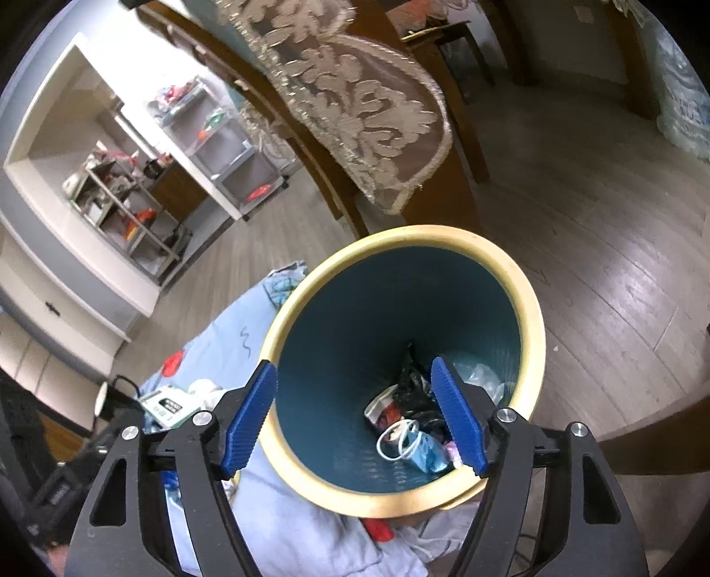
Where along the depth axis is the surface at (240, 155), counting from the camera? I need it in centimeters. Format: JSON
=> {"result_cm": 129.1}
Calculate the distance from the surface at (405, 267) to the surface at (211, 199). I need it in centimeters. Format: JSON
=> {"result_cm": 334.8}
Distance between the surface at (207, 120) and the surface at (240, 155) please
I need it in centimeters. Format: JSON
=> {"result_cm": 29.5}
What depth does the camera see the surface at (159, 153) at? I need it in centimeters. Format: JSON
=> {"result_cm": 283.5}
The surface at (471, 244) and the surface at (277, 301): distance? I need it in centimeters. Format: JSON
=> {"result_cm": 28.3}
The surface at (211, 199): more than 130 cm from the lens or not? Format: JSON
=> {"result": true}
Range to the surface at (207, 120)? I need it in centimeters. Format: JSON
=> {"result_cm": 109.8}
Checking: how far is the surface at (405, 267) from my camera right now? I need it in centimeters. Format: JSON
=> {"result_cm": 29.1}
